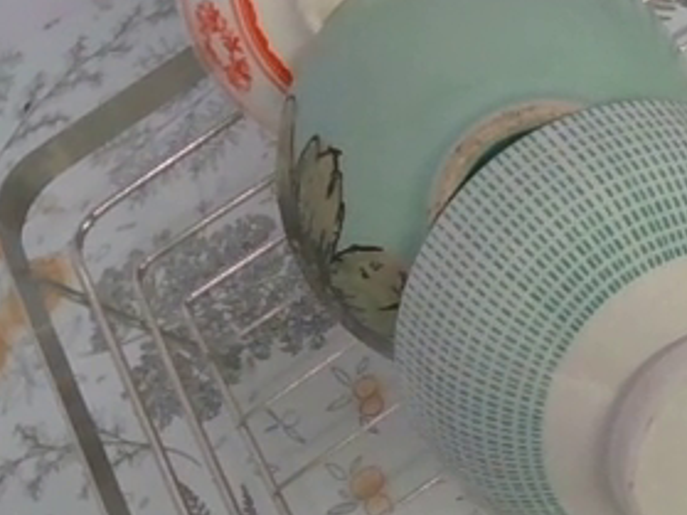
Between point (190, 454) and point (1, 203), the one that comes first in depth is point (190, 454).
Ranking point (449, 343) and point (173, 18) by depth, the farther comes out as point (173, 18).
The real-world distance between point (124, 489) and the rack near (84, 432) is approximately 3 centimetres.
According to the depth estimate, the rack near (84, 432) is 44 centimetres from the camera.
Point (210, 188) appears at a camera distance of 47 centimetres.
